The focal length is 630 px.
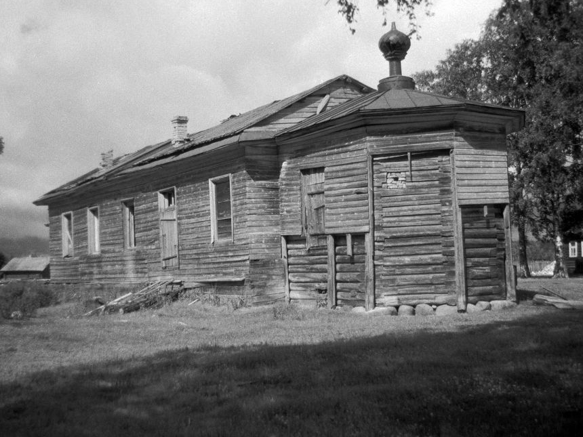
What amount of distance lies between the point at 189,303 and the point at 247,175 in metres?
4.64

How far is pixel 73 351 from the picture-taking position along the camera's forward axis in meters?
10.7

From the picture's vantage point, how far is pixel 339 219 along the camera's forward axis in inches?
643

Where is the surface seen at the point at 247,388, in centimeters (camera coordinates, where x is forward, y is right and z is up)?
(759, -53, -204)

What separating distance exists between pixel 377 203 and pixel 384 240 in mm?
938

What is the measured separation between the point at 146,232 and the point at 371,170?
10343mm

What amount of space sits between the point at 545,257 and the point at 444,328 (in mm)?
37077

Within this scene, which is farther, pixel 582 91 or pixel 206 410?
pixel 582 91

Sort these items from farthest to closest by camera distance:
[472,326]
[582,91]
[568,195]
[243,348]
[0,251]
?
[0,251], [568,195], [582,91], [472,326], [243,348]

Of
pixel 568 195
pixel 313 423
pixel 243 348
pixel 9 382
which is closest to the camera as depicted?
pixel 313 423

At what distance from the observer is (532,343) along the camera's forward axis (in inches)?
391

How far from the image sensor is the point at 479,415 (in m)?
6.39

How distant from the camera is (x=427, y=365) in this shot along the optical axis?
8.62 m

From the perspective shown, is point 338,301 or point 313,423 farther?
point 338,301

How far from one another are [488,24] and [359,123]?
77.1ft

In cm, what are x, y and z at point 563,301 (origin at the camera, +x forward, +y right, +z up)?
(1497, 634, -194)

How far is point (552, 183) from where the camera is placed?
31402mm

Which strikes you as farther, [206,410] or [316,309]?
[316,309]

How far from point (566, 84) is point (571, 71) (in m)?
0.86

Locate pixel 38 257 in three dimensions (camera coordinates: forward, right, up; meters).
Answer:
(64.64, -26.16, -4.06)

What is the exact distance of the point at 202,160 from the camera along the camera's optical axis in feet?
65.4

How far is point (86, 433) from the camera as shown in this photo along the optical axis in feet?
18.9

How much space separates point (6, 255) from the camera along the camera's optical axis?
6787 centimetres
